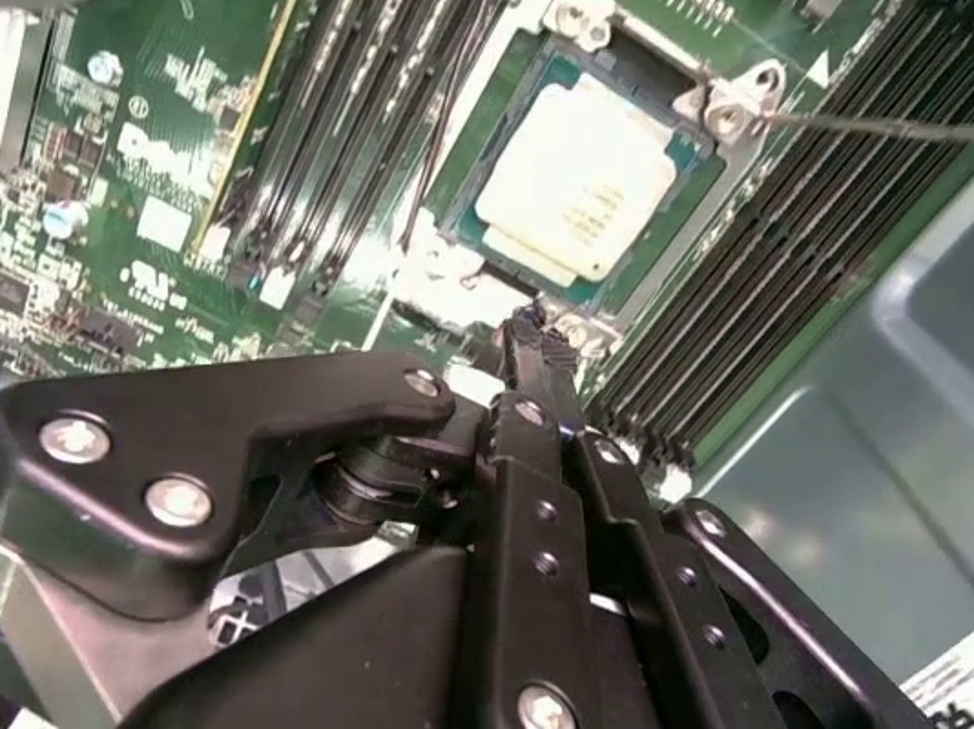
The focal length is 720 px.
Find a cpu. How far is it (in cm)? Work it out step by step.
Location: (582, 170)
Edges: (525, 265), (628, 102)
Size in the image = √((628 − 525)² + (265 − 102)²) = 193 px
True size ≈ 4.9 cm
Distance from the camera = focal length × true size / size in the image = 720 × 4.9 / 193 = 18.3 cm
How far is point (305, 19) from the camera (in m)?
0.162
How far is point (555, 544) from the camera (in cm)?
8.8
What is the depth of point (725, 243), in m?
0.202
